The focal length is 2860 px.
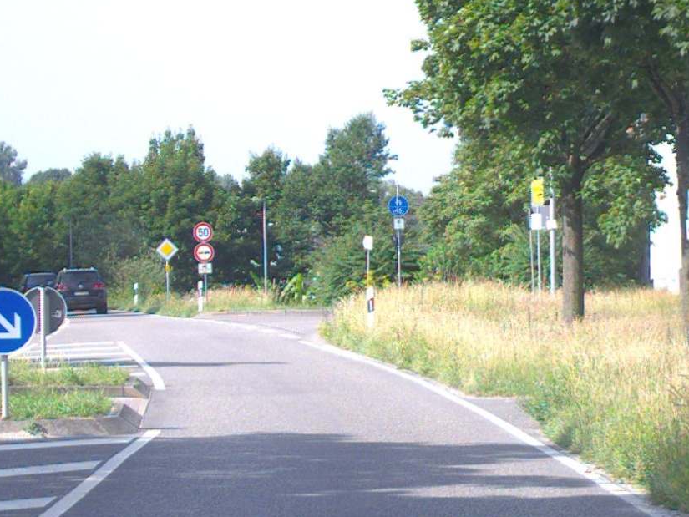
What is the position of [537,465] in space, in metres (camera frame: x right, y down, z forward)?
(1.55, 1.65, 22.86)

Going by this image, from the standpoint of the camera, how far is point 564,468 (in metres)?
22.4

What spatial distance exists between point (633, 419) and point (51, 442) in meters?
5.75

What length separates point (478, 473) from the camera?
2186 centimetres

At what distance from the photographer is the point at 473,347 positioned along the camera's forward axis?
41006 mm

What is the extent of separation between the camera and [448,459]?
76.8 feet

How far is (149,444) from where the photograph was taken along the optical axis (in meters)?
25.2

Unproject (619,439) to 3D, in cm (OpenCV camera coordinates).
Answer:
(223, 146, 2317)

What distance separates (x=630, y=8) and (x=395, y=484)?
762 centimetres

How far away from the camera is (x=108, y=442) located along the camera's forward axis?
25133 mm

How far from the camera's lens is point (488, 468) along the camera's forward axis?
2245 centimetres

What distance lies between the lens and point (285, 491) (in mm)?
20086

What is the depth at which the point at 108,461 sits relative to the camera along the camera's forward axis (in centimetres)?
2283

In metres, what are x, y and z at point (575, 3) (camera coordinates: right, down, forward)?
(2.58, -2.83, 31.98)

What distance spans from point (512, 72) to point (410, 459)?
10900 millimetres
